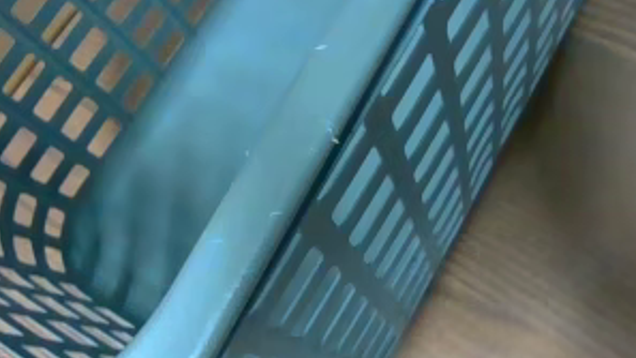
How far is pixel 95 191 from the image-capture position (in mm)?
472

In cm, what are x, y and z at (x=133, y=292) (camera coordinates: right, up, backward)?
(-11.0, -7.0, -44.2)

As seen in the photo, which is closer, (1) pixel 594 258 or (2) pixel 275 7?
(1) pixel 594 258

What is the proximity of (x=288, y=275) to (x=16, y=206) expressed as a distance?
0.960ft

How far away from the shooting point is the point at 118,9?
445 mm

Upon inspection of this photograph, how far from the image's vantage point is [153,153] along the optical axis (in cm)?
47.6

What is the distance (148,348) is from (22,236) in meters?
0.33

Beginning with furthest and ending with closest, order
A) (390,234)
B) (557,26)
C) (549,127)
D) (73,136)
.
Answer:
1. (73,136)
2. (549,127)
3. (557,26)
4. (390,234)

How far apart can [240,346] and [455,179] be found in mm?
159

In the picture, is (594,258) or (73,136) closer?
(594,258)

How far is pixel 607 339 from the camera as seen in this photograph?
36.0 centimetres

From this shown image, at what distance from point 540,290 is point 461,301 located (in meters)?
0.05

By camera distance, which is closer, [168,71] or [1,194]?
[1,194]

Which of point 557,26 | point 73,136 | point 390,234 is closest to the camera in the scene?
point 390,234

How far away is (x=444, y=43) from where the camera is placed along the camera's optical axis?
22.3 cm

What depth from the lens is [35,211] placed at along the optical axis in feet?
1.47

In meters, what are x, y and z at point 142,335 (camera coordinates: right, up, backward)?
(-0.034, -0.031, -0.143)

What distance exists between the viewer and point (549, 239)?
39.3cm

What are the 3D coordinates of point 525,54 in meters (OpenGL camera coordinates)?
(0.102, 0.061, -0.332)

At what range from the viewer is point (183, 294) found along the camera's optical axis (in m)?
0.14

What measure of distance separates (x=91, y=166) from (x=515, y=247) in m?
0.27

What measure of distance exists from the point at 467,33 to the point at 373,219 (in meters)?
0.07

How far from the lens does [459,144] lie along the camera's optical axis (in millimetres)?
294
